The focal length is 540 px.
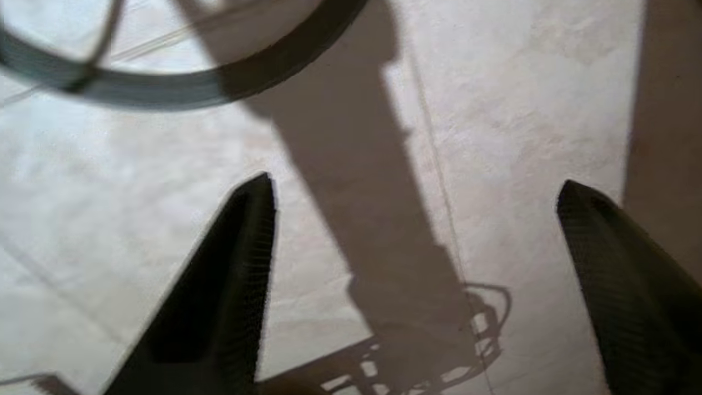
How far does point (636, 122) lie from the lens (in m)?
0.457

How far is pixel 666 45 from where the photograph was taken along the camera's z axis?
414 millimetres

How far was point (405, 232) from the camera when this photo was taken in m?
0.474

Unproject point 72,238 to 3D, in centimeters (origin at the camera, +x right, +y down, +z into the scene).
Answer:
(-20.2, 3.0, 39.8)

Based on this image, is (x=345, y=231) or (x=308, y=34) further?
(x=345, y=231)

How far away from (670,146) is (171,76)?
435mm

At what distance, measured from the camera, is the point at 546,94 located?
1.368ft

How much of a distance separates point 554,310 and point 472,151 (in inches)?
11.18

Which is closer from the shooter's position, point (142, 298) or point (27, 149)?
point (27, 149)

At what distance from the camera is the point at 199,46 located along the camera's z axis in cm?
33.5

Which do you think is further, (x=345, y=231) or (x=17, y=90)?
(x=345, y=231)

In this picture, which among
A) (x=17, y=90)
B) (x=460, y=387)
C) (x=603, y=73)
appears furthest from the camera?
(x=460, y=387)

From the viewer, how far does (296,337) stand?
1.735 ft

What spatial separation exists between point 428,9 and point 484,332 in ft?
1.288

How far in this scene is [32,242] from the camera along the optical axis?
15.37 inches

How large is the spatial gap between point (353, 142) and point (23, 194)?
0.741 feet

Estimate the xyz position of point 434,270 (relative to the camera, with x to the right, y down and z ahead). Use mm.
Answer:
(80, 71, 514)

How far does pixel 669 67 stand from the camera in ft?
1.404

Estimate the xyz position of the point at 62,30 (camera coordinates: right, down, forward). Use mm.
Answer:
(-162, -94, 312)

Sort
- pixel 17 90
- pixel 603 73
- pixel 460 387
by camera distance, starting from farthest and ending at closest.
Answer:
pixel 460 387 > pixel 603 73 > pixel 17 90

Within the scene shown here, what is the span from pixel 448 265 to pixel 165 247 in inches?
10.12

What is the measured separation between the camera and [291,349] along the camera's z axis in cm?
53.8

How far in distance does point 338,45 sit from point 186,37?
0.094 m
